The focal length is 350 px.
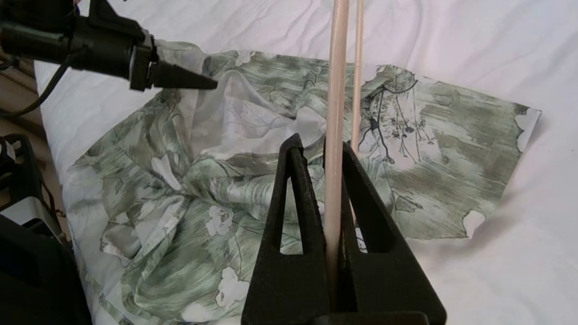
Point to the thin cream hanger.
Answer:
(335, 72)

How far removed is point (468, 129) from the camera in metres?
0.316

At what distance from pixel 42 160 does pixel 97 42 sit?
0.462m

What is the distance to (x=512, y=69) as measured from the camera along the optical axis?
32.2cm

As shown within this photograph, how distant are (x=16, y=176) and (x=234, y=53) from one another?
48.1cm

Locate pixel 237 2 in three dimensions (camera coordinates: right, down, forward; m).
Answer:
(-0.090, -0.278, 0.597)

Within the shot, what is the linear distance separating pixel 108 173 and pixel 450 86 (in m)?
0.479

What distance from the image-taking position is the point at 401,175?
0.314 metres

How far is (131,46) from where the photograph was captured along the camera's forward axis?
34.9cm

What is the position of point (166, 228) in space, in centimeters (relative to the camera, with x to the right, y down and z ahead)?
(-14.8, 7.9, 41.5)

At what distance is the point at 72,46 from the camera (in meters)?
0.334

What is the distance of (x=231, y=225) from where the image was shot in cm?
36.7

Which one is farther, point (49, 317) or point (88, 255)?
point (88, 255)

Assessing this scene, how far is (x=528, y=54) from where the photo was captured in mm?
321

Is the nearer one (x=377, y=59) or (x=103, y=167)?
(x=377, y=59)

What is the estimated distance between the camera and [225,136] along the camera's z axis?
0.418 metres

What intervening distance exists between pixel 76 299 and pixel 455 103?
54.4 centimetres
